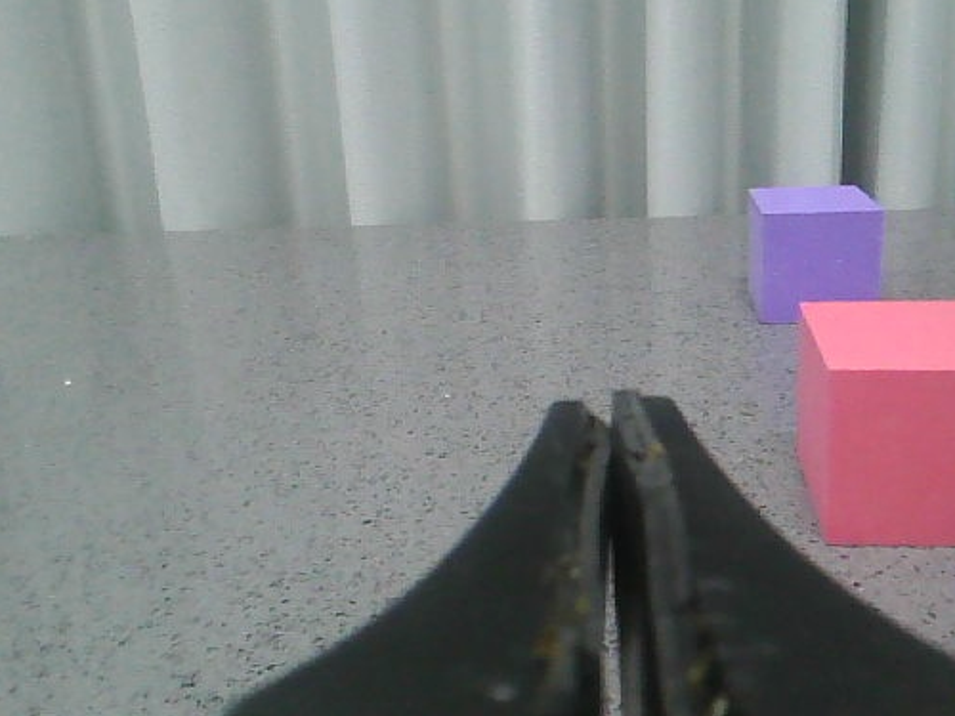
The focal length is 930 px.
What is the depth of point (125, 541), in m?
0.316
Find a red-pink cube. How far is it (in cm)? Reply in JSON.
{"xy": [913, 390], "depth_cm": 28.2}
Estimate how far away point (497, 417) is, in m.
0.394
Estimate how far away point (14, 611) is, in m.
0.281
